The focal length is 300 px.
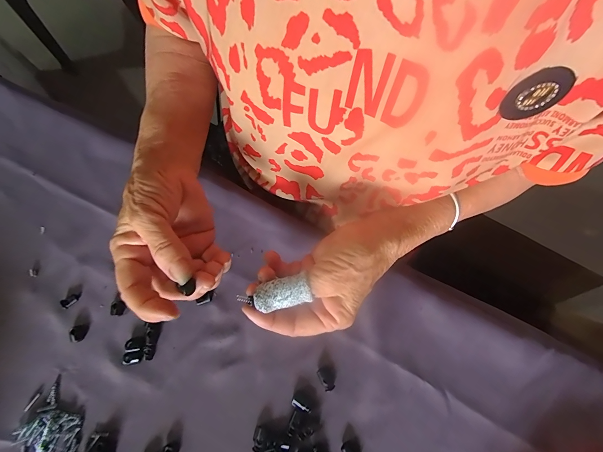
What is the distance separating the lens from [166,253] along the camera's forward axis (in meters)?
0.21

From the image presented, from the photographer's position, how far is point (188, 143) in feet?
0.92

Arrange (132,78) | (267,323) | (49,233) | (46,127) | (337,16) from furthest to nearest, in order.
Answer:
(132,78)
(46,127)
(49,233)
(267,323)
(337,16)

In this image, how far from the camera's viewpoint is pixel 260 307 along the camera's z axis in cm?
22.8

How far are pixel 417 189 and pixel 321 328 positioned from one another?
13.6 centimetres

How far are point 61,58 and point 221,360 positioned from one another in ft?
3.51

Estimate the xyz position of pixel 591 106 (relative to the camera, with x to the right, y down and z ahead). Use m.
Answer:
(0.166, -0.069, 0.173)

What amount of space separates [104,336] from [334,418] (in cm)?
23.5

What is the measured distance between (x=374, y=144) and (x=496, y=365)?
0.826ft

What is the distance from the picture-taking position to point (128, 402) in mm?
280

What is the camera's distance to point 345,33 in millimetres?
164

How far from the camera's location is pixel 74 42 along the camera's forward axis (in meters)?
0.86

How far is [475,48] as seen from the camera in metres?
0.16

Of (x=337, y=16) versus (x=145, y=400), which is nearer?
(x=337, y=16)

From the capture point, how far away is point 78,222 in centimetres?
32.8

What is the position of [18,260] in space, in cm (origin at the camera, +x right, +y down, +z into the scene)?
(-28.9, 3.5, 30.7)

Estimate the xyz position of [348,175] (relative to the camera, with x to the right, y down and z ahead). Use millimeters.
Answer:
(41, -43, 261)

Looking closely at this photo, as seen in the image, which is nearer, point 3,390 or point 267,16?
point 267,16

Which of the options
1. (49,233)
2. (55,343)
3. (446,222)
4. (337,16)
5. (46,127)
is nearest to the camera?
(337,16)

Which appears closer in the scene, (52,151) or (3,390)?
(3,390)

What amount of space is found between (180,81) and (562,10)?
27.7 cm

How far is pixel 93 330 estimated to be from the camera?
11.58 inches

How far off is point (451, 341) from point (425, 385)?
4.9 cm
